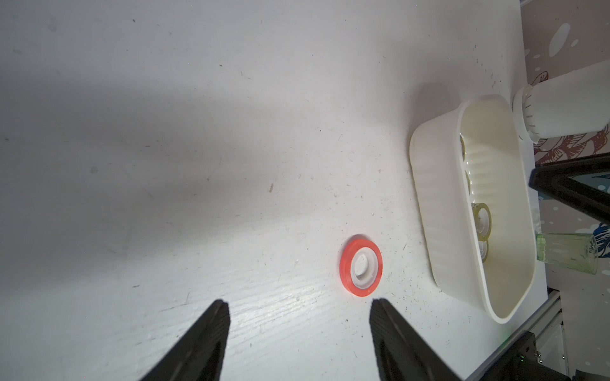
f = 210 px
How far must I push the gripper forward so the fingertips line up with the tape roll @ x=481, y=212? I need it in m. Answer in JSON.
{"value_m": 0.188}
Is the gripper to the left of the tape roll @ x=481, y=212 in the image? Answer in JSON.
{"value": true}
